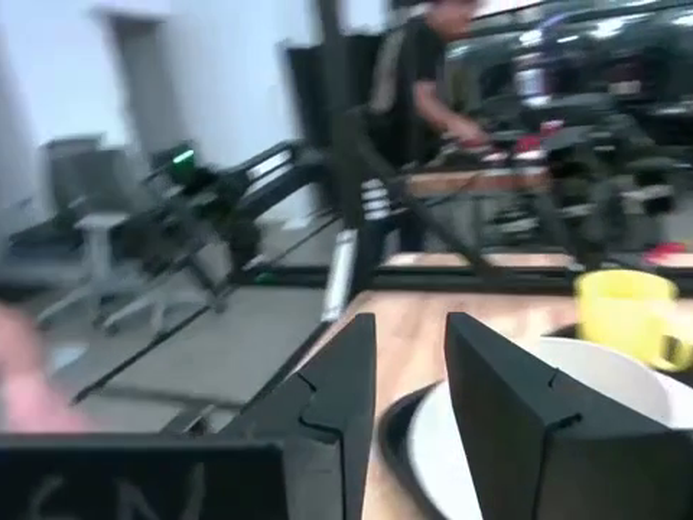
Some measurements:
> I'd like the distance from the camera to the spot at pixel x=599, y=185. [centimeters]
~48.3 centimeters.
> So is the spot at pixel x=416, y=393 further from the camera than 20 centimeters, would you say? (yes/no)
Yes.
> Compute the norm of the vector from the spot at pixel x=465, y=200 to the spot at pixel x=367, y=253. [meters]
~0.927 meters.
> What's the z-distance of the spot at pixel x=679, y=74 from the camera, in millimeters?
~3135 millimeters.
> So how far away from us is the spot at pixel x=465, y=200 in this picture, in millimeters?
~1606 millimeters.
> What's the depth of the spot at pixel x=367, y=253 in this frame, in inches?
~30.8 inches.
